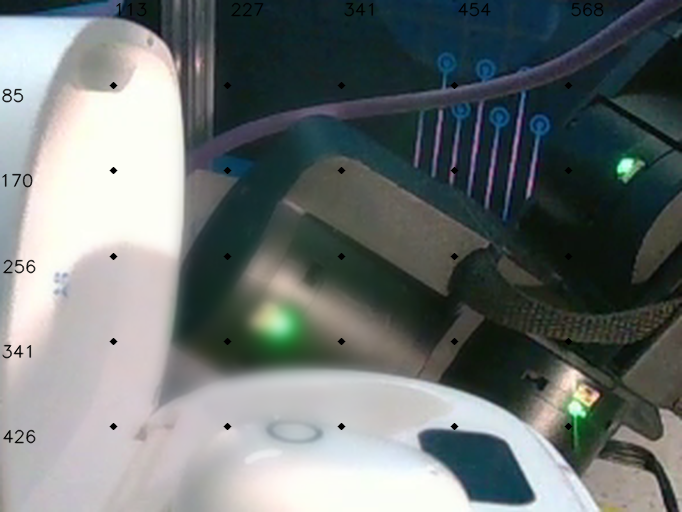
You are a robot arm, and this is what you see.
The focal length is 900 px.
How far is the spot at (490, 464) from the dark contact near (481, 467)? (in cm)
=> About 0.1 cm apart.
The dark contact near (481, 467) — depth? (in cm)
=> That's 7.5 cm.
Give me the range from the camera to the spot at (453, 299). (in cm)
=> Somewhere near 22.4 cm.
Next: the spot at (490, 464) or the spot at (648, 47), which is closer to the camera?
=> Pretty sure it's the spot at (490, 464).
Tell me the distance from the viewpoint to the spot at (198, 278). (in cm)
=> The depth is 22.9 cm.
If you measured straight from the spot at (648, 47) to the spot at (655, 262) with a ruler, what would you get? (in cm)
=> That's roughly 8.1 cm.
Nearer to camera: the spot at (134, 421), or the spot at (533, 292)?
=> The spot at (134, 421), I think.
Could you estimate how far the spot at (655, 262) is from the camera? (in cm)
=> 21.1 cm or so.
